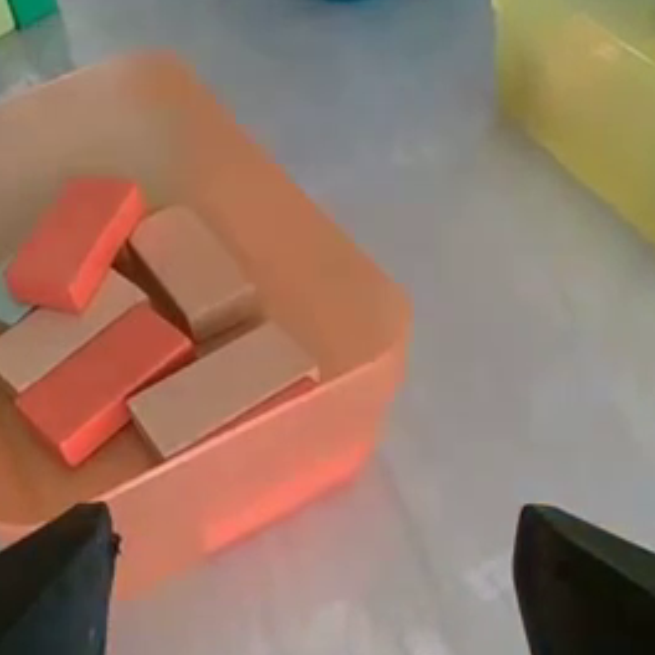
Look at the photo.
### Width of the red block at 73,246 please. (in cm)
The red block at 73,246: about 3.3 cm.

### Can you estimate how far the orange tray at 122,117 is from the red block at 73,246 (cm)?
About 6.2 cm apart.

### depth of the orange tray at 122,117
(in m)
It's roughly 0.322 m from the lens.

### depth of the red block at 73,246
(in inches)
Close to 11.8 in.

